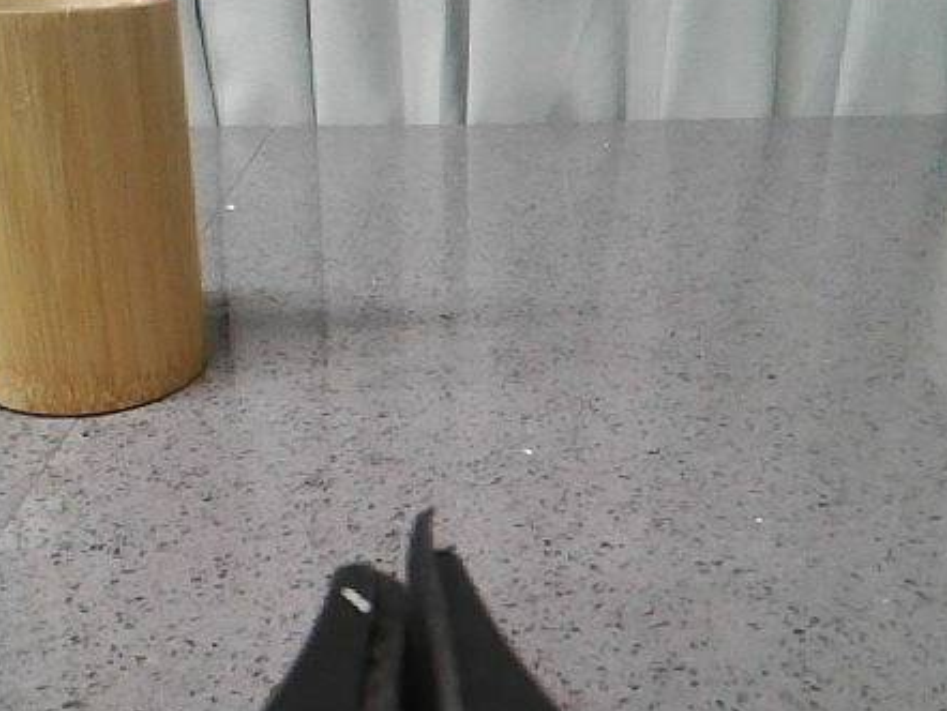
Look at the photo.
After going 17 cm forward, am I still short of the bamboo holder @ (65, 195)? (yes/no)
yes

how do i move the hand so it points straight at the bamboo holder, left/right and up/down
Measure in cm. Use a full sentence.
Pointing the fingers straight at the bamboo holder calls for a shift of 10.2 cm left and 0.2 cm up.

